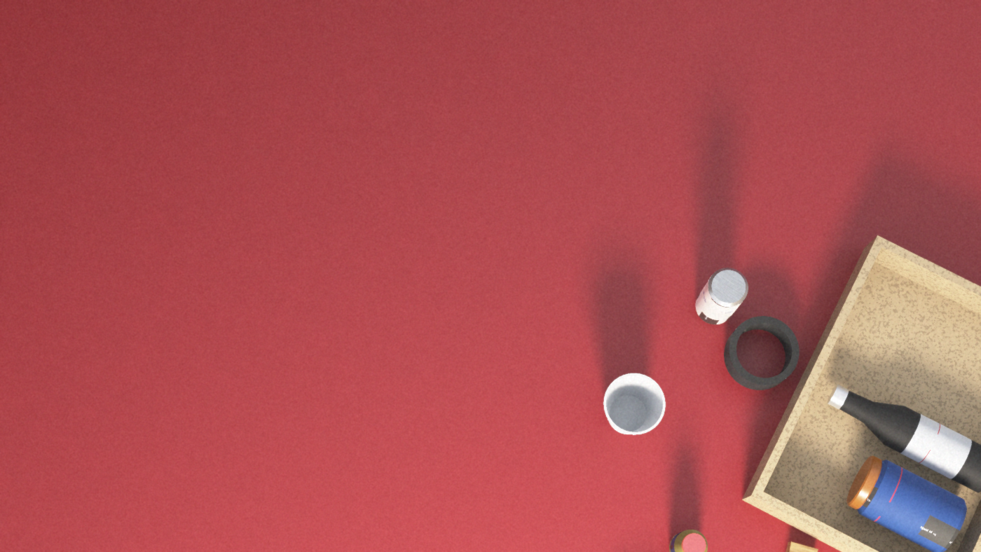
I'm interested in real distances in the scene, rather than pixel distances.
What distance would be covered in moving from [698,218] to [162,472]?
830 mm

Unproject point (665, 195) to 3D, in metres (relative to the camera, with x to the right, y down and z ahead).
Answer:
(0.250, -0.116, 2.160)

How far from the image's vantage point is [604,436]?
2.085m

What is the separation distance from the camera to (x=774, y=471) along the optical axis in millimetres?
2072

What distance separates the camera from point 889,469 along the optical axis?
1999mm

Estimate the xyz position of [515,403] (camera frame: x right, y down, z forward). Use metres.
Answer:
(0.034, 0.176, 2.095)

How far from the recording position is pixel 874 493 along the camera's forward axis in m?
1.988

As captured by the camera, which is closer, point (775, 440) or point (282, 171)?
point (775, 440)

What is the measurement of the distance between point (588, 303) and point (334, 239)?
372mm

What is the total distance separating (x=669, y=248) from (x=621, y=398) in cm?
22.6

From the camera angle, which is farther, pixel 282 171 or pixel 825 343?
pixel 282 171

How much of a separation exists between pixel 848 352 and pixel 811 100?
0.372 m

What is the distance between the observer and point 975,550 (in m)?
1.977

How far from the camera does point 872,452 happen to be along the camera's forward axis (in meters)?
2.077

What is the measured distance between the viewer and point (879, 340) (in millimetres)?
2111

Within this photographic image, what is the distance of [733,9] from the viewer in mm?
2222

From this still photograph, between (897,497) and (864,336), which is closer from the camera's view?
(897,497)
